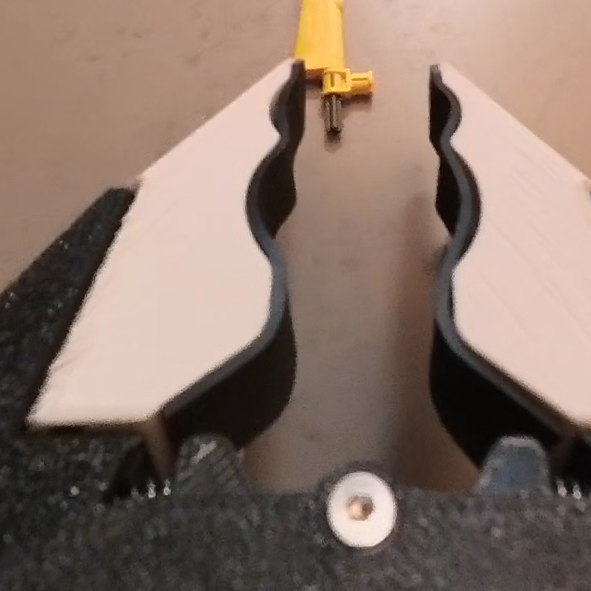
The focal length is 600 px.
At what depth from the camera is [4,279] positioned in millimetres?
177

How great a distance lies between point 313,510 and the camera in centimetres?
5.9

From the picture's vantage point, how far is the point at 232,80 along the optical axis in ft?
0.582

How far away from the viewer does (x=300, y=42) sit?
170mm

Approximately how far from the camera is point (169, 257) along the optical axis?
0.087 metres

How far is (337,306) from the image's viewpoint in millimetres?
166

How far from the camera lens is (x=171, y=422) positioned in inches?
2.81

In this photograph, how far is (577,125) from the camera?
6.43 inches

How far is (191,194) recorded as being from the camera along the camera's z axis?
0.095 m
